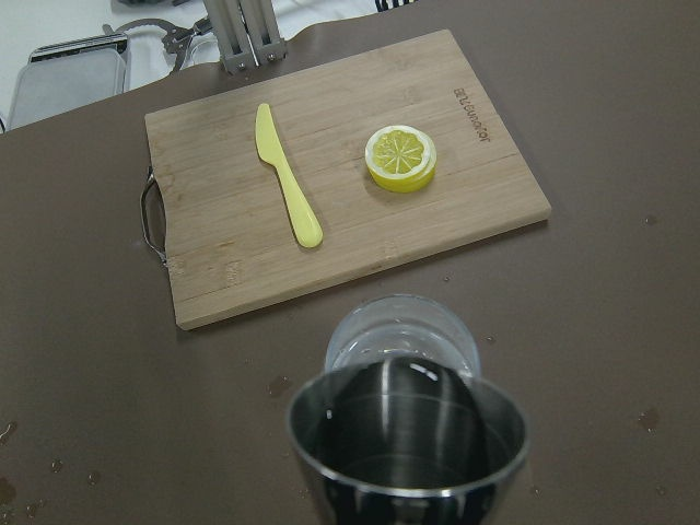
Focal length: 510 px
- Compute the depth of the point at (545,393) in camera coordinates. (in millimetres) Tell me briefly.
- The estimated depth of the point at (545,393) from the camera is 382 mm.
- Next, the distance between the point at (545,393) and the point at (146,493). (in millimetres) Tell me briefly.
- Measured in 3D, the distance from the point at (545,393) to the point at (146,493) is 306 mm.
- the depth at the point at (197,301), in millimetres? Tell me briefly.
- Along the camera's viewing axis, the point at (197,301) is 421 mm out.
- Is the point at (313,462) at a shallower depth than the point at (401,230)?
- Yes.
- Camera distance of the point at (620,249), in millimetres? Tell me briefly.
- Measured from the camera, the point at (620,249) is 426 mm away.
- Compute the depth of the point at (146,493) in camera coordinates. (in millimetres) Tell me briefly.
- In camera coordinates, the point at (146,493) has a depth of 376 mm.
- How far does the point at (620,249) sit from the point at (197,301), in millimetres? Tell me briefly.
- Taking depth into account, the point at (197,301) and the point at (620,249) are 356 mm apart.
